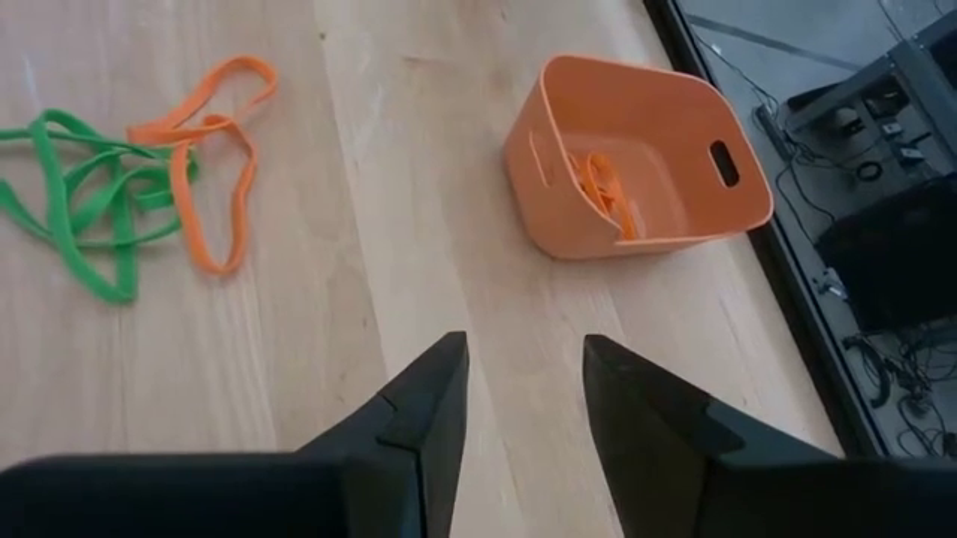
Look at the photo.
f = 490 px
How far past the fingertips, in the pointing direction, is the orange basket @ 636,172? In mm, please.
239 millimeters
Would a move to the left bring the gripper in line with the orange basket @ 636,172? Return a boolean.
false
